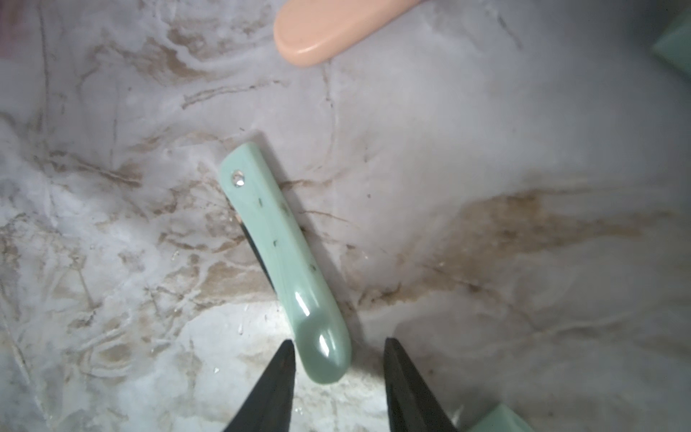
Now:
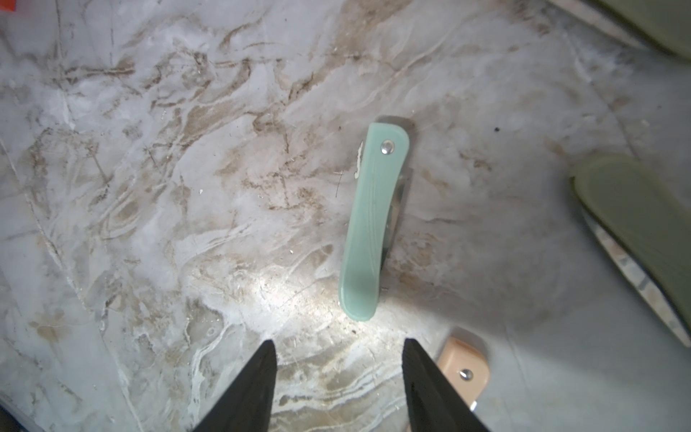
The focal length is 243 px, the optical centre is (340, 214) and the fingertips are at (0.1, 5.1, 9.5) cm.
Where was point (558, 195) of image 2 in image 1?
out of view
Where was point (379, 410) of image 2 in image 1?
out of view
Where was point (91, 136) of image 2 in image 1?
[77, 244]
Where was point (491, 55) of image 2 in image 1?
out of view
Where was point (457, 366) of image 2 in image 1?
out of view
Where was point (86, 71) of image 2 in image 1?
[78, 162]
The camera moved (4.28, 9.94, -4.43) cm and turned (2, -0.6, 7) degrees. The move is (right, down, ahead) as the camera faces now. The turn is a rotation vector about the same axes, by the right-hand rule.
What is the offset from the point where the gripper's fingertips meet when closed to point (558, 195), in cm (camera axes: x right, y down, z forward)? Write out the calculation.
In image 1: out of view, so can't triangulate
Estimated depth ~ 10.8 cm
Right of the camera = (x - centre x) * depth / focal length = (558 - 340) * 10.8 / 243 = 9.7 cm
Down from the camera = (y - centre y) * depth / focal length = (195 - 214) * 10.8 / 243 = -0.8 cm
From the fingertips = (right, down, depth) - fingertips = (9.7, -0.8, 10.8) - (0.1, 5.1, 9.5) = (9.6, -5.9, 1.3) cm
Between the fingers? no
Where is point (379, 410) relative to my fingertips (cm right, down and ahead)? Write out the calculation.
In image 1: out of view, so can't triangulate
Estimated depth ~ 13.9 cm
Right of the camera ~ 2.3 cm
Down from the camera ~ 10.5 cm
From the fingertips = (right, down, depth) - fingertips = (2.3, 10.5, 13.9) - (0.1, 5.1, 9.5) = (2.2, 5.4, 4.4) cm
Between the fingers? no
